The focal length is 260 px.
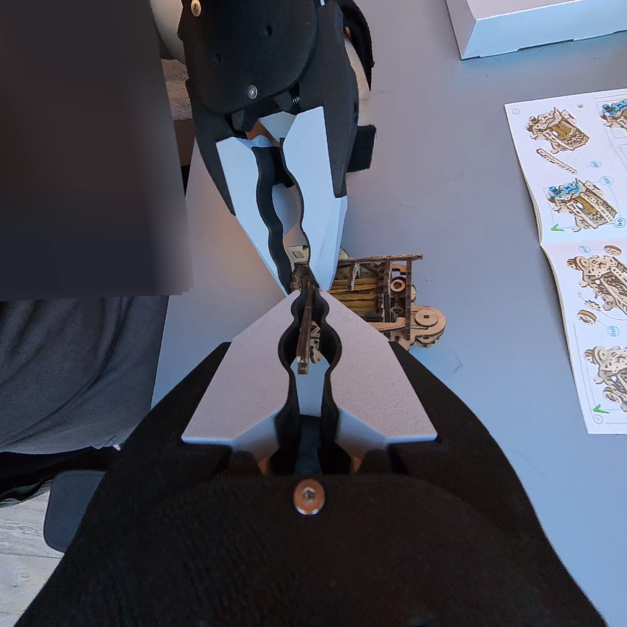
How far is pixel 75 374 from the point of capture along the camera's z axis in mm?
230

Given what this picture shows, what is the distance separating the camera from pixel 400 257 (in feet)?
0.531

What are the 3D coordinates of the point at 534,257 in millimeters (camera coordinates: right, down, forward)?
(191, -48, 228)

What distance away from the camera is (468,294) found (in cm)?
22.8

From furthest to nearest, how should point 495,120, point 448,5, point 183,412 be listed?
point 448,5 > point 495,120 > point 183,412

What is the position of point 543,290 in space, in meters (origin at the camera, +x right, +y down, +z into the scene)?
(0.194, -0.019, 0.221)

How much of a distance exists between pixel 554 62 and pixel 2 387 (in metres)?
0.569

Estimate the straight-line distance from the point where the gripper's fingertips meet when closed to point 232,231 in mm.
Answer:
161

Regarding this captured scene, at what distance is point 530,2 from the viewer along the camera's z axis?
11.41 inches

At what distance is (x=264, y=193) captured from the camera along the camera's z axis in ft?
0.526

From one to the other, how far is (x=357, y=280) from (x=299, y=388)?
4.33 inches

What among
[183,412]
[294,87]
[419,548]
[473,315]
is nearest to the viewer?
[419,548]

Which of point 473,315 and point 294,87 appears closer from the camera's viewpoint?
point 294,87

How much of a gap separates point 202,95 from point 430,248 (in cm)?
20.3

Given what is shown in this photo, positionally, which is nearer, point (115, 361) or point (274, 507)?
point (274, 507)

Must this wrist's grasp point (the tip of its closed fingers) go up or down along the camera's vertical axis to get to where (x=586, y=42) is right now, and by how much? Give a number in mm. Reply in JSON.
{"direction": "up", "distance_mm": 265}

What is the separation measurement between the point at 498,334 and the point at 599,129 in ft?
0.734

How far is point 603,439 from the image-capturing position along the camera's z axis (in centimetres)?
19.2

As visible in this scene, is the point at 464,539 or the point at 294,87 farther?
the point at 294,87

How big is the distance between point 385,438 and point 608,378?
249 millimetres

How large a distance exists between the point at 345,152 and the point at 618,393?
0.264 metres

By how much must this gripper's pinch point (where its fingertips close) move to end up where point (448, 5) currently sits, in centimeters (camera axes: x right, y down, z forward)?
(15.5, -33.5, 14.4)

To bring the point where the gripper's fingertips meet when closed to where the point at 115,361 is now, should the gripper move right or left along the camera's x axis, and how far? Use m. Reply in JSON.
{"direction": "left", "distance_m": 0.199}

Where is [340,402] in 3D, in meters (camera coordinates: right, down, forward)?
(0.007, 0.025, 0.073)

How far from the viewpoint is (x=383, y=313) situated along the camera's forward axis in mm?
163

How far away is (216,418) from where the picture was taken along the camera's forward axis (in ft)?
0.225

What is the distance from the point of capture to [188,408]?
0.234ft
